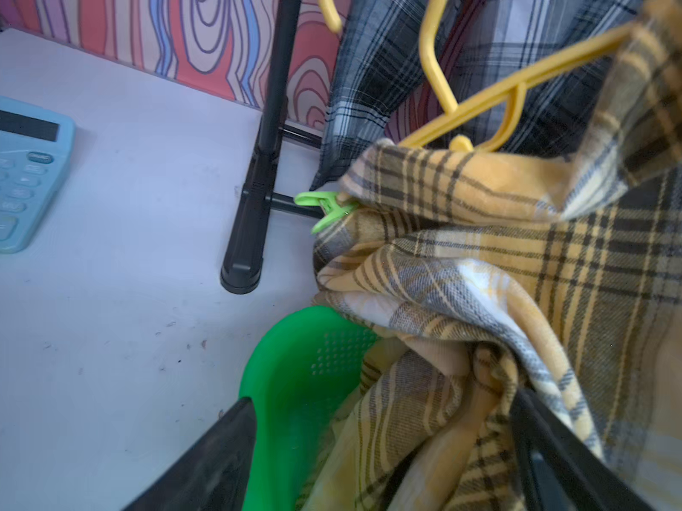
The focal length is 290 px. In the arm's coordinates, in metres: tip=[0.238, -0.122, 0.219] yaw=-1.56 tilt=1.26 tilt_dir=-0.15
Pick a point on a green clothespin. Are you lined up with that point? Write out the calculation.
Green clothespin: pixel (332, 211)
Going straight down, the gripper lands at: (258, 484)
Error right in the image ≈ -0.017 m (measured parallel to the ground, though from here the point appears right of the landing spot)
Error up in the image ≈ 0.112 m
Image right, in the arm's axes = (cos(yaw), sin(yaw)) = (cos(-1.56), sin(-1.56)) = (0.011, -1.000)
Image up, in the arm's axes = (-sin(yaw), cos(yaw)) = (1.000, 0.011)
Move = error right · image right + error up · image up = -0.017 · (0.011, -1.000) + 0.112 · (1.000, 0.011) = (0.112, 0.018) m
Goal = tip + move = (0.238, -0.122) + (0.112, 0.018) = (0.350, -0.104) m
Distance to move = √(0.112² + 0.018²) = 0.113 m
Lined up (within 0.02 m)? 0.113 ≥ 0.02, so no
